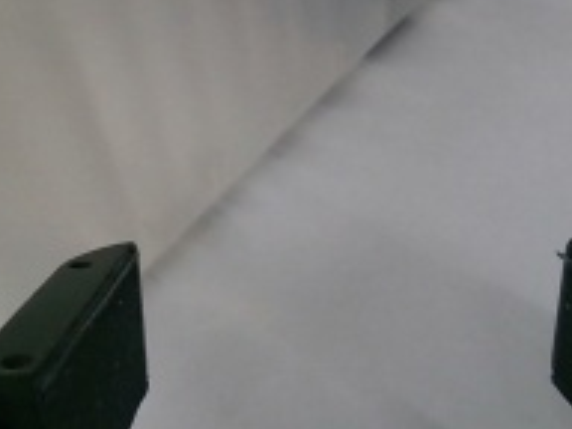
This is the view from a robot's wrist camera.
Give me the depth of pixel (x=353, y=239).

It's about 16.1 centimeters away.

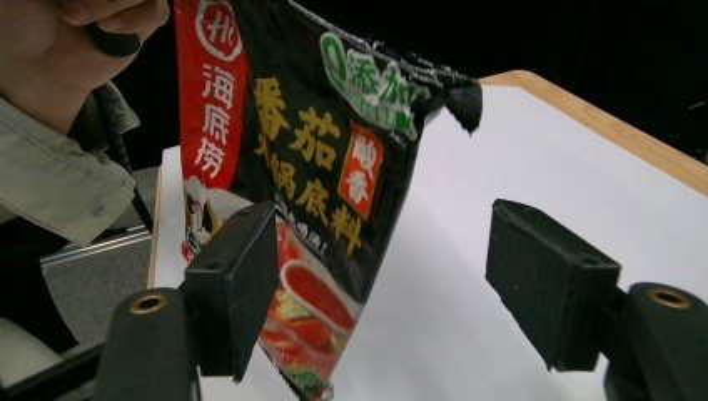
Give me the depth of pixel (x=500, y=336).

It's about 25.9 centimeters away.

